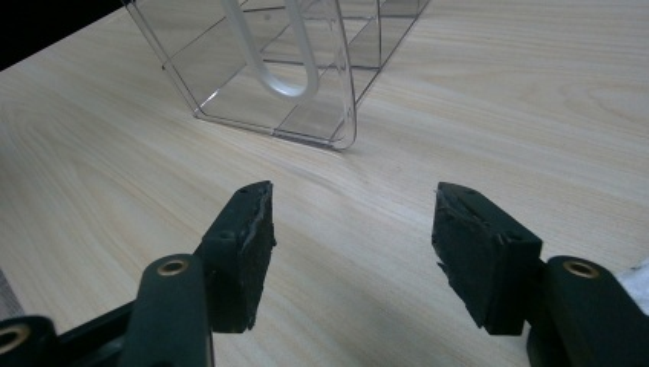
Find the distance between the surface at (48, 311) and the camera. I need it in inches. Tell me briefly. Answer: It's 6.4 inches away.
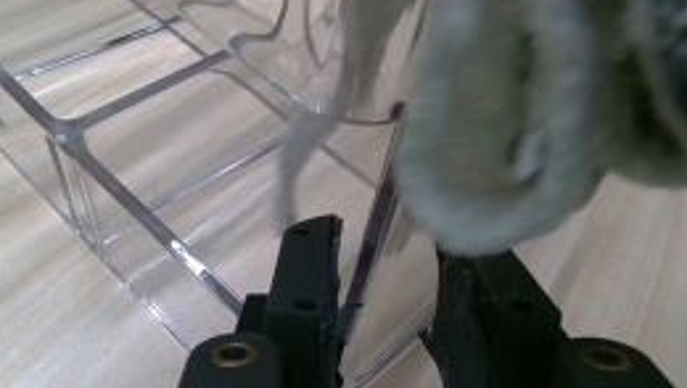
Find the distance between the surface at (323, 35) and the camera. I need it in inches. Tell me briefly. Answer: It's 10.1 inches away.
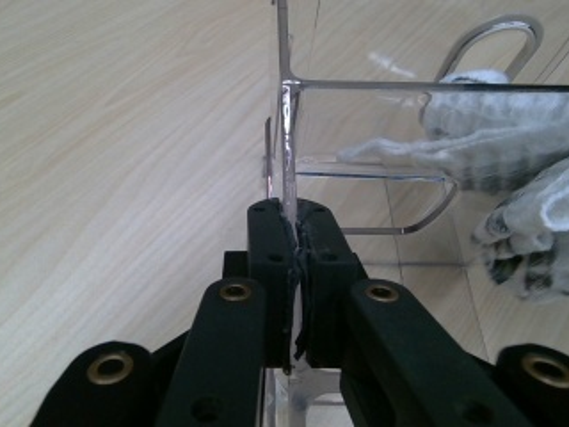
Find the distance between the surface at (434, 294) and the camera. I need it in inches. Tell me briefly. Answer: It's 9.3 inches away.
